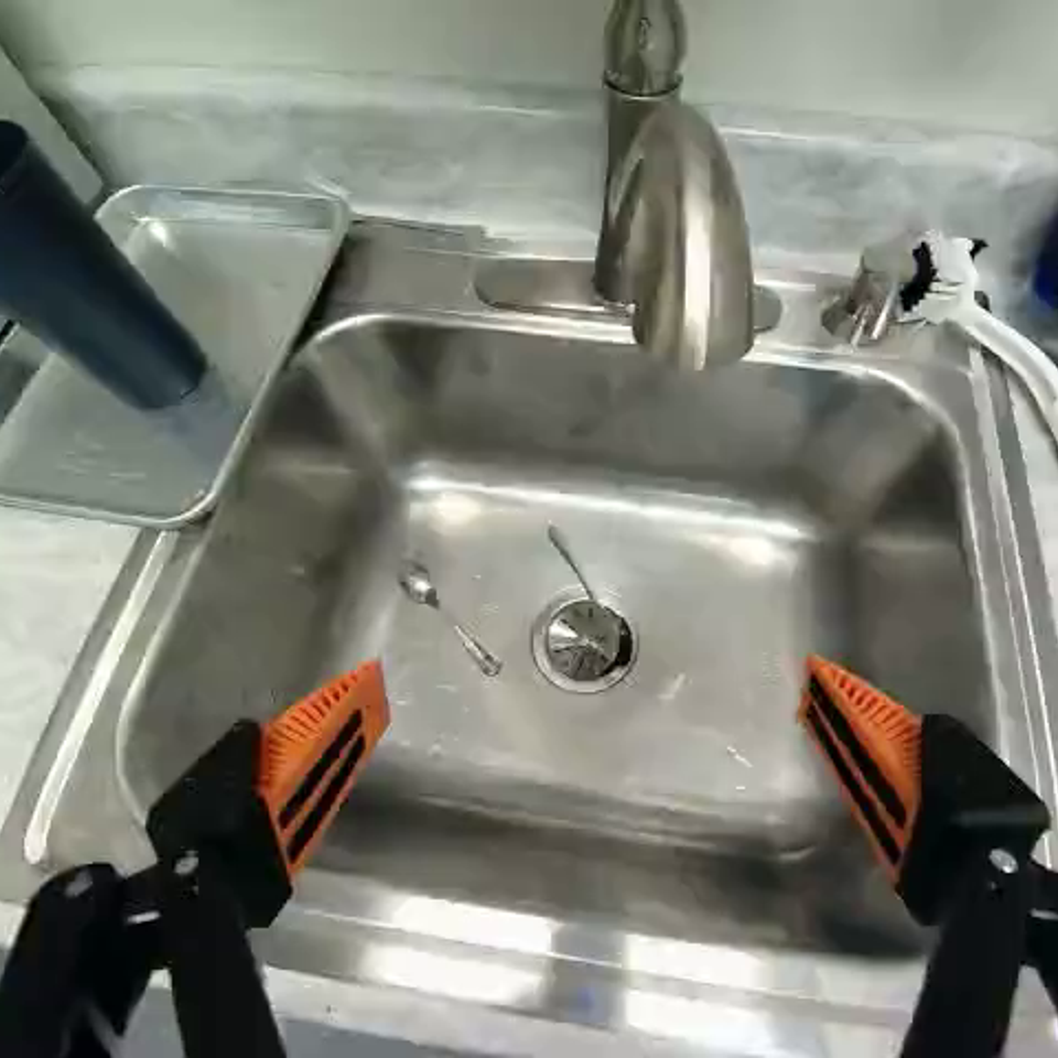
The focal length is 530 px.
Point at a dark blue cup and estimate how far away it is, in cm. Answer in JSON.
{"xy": [49, 265], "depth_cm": 29.5}
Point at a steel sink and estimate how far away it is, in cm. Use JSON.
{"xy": [721, 774], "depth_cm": 50.7}
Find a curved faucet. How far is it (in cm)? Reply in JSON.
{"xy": [691, 232], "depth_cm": 20.1}
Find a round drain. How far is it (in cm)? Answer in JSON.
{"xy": [583, 644], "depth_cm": 56.1}
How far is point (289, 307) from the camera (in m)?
0.445
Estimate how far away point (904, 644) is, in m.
0.425
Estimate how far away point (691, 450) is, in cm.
54.0
